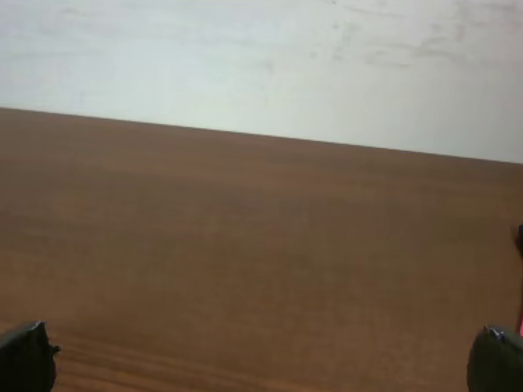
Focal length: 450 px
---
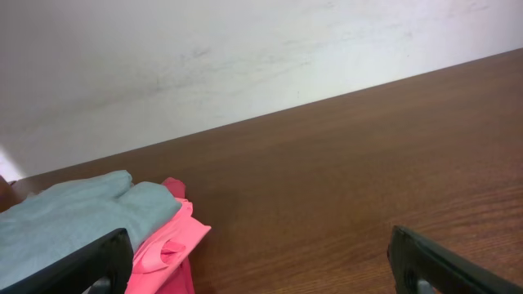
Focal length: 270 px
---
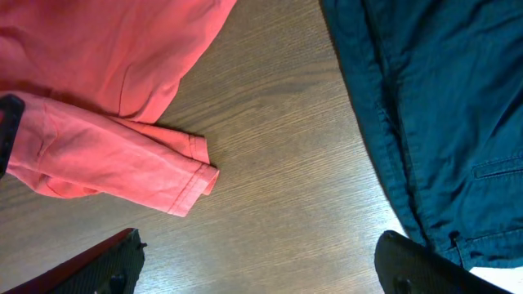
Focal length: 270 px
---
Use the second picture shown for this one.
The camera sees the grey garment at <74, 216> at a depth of 0.235 m.
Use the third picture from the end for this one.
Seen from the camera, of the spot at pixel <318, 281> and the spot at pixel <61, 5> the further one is the spot at pixel <61, 5>.
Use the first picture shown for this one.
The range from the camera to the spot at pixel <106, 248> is 0.401 m.
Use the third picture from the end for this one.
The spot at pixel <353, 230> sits 0.443 m from the camera.
